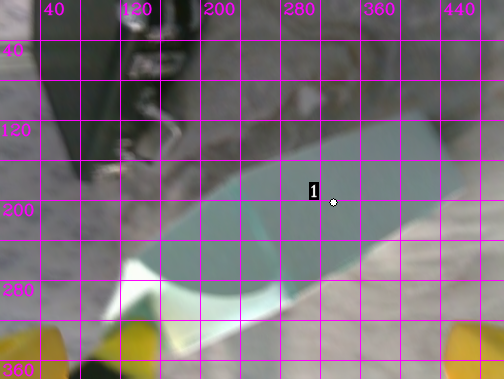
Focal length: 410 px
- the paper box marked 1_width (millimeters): 42
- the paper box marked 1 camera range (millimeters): 140
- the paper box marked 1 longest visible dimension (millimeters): 167
